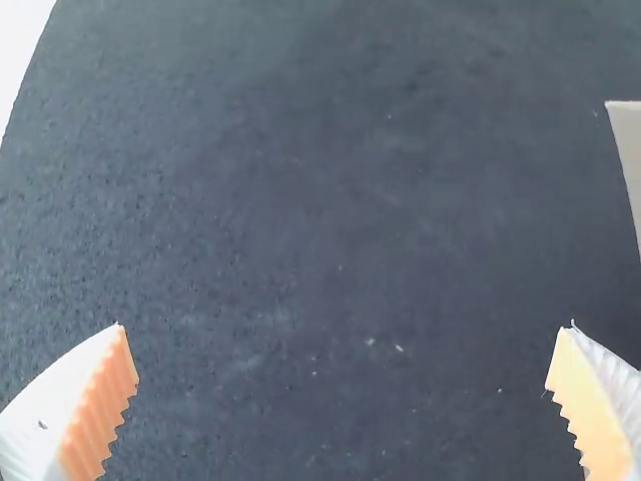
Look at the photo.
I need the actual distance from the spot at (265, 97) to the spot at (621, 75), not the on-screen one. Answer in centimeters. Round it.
31 cm
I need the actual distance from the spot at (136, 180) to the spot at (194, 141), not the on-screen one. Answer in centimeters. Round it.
5 cm
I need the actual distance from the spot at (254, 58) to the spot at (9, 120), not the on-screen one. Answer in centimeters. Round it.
23 cm
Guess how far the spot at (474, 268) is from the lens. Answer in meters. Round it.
0.33 m
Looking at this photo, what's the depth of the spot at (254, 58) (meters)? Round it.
0.41 m
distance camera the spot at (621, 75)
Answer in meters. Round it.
0.42 m
